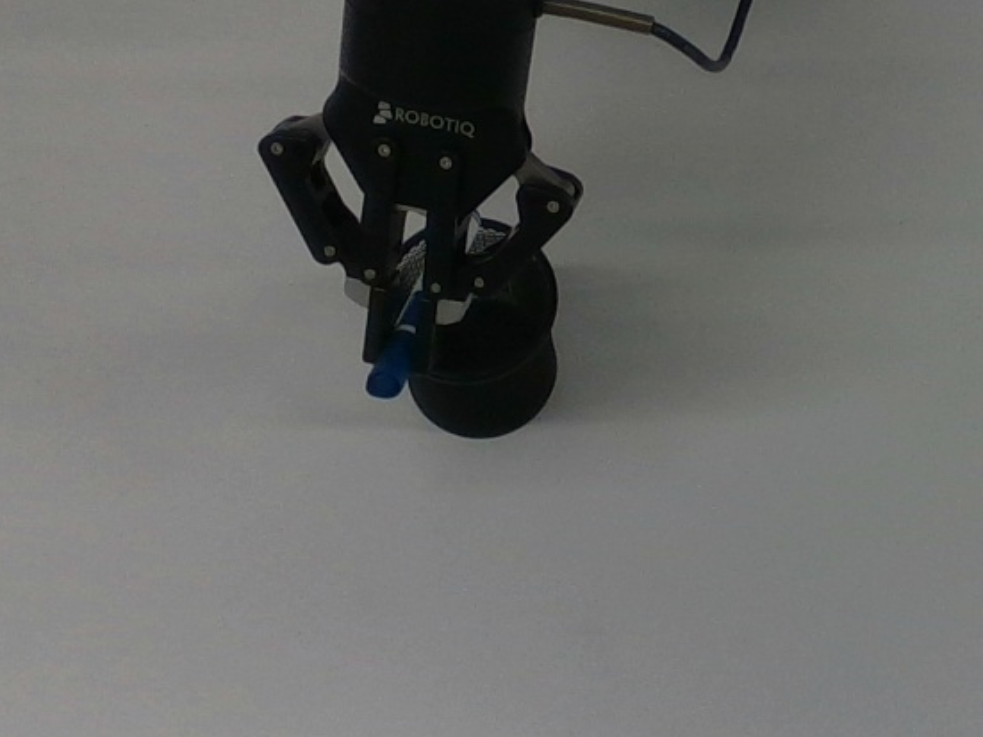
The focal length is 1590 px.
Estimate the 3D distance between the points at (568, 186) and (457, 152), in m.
0.048
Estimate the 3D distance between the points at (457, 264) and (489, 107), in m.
0.081
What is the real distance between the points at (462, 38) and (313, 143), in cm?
9.4
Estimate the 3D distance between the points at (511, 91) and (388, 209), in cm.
7.2
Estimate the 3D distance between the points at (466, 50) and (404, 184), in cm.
7.4
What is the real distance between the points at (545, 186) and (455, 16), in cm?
8.6
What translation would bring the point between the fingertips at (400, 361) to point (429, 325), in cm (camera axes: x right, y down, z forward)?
1.5, -1.6, -2.1
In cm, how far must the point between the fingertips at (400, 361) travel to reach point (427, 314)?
3.4
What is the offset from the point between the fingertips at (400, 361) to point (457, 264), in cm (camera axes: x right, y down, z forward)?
2.8, -4.2, -2.4
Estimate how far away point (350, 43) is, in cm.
60.8
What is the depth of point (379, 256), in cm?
65.4
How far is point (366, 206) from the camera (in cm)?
64.1
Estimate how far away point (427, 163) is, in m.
0.637
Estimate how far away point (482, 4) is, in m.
0.590
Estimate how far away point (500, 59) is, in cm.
60.5
